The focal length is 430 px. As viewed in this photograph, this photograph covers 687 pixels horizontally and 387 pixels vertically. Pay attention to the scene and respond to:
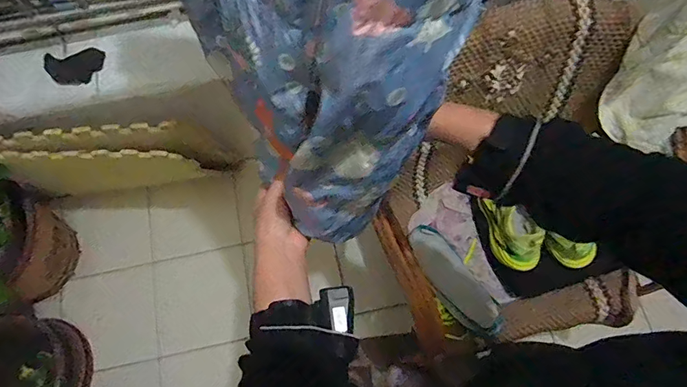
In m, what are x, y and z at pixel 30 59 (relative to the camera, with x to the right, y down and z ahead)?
(-0.787, -0.336, 1.087)

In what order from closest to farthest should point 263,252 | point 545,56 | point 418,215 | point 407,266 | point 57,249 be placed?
point 263,252, point 407,266, point 545,56, point 418,215, point 57,249

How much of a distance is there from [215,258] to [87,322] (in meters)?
0.411

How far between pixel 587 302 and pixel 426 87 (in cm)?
87.7

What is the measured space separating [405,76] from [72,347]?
1.379 metres

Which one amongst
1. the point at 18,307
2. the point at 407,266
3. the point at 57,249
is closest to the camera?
the point at 407,266

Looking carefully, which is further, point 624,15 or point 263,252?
point 624,15

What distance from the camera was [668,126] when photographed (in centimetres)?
78.9

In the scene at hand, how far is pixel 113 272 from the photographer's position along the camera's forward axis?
4.419 feet

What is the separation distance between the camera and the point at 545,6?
76.0 centimetres

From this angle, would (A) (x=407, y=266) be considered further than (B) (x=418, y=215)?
No

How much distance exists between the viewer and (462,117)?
0.424 metres

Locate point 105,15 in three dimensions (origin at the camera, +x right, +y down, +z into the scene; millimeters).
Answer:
(-617, -461, 1121)

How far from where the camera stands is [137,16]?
1152 mm

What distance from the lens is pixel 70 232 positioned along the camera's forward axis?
134.8 cm

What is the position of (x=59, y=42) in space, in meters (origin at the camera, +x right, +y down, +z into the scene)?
(-0.724, -0.386, 1.103)

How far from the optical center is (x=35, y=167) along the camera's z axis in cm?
124.7

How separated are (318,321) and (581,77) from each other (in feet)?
2.434

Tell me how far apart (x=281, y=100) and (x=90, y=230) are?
1.267m

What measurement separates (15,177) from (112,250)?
0.328 metres

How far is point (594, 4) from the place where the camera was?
2.550 ft

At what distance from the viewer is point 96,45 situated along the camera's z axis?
3.629ft

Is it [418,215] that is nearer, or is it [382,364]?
[418,215]
